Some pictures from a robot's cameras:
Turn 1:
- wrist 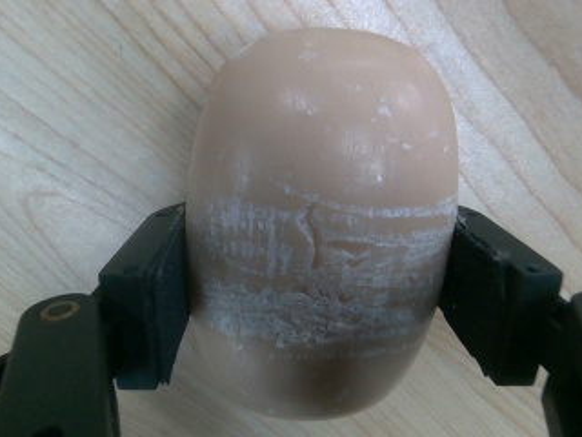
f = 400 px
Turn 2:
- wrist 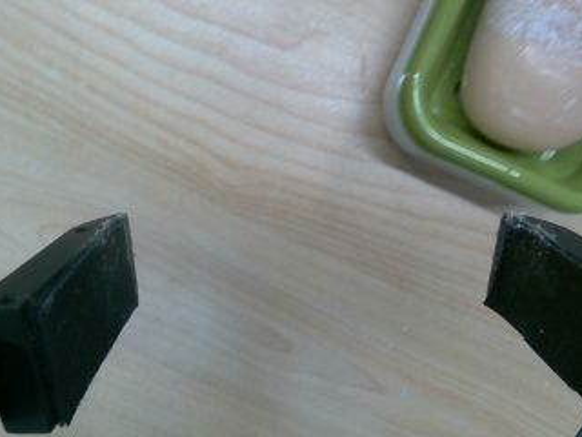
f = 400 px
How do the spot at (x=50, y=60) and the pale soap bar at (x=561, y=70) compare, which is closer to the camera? The pale soap bar at (x=561, y=70).
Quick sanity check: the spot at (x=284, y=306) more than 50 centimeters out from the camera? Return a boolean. False
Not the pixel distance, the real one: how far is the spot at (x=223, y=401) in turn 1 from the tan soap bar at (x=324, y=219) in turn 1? ~8.3 centimeters.
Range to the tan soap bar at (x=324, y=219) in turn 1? ~6.5 centimeters.
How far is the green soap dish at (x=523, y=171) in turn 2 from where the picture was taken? ~14.1 centimeters.
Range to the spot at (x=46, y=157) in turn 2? ~17.1 centimeters.
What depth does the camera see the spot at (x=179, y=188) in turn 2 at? ~17.4 centimeters.
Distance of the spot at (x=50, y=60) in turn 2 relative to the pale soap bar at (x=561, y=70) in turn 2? ~19.6 centimeters.
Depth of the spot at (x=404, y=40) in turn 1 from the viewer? ~9.0 centimeters.
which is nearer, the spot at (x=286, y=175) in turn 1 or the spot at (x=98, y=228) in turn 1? The spot at (x=286, y=175) in turn 1.
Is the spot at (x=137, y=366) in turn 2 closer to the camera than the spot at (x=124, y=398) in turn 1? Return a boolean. False
